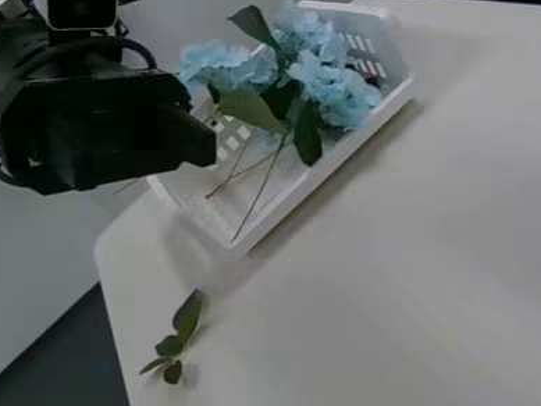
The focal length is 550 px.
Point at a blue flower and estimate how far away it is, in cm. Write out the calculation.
Location: (217, 64)
Endpoints: (180, 64), (277, 72)
Span in the image = √((277 − 180)² + (72 − 64)²) = 97 px
Actual span ≈ 13.8 cm
Distance from the camera = focal length × actual span ÷ span in the image = 550 × 13.8 ÷ 97 = 78.2 cm
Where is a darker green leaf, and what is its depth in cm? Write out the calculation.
Location: (308, 139)
Endpoints: (304, 106), (310, 165)
Span in the image = √((310 − 304)² + (165 − 106)²) = 59 px
Actual span ≈ 7.5 cm
Distance from the camera = focal length × actual span ÷ span in the image = 550 × 7.5 ÷ 59 = 69.9 cm
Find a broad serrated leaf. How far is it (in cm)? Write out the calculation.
Location: (248, 109)
Endpoints: (222, 99), (276, 117)
Span in the image = √((276 − 222)² + (117 − 99)²) = 57 px
Actual span ≈ 7.8 cm
Distance from the camera = focal length × actual span ÷ span in the image = 550 × 7.8 ÷ 57 = 75.3 cm
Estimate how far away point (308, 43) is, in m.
0.72
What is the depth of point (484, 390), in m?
0.42
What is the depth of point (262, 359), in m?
0.59
